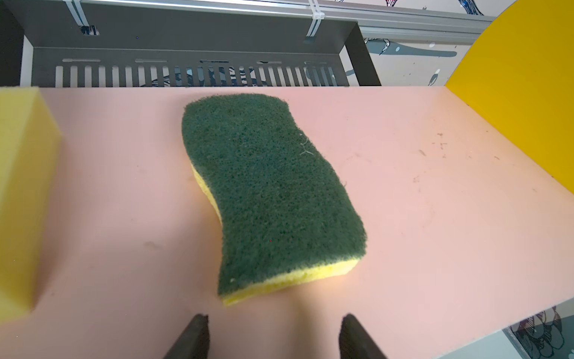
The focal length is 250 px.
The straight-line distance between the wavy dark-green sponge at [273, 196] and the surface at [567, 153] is 24.7 cm.
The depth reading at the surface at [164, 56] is 31.4 cm.
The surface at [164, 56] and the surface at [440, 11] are 45.4 cm apart.
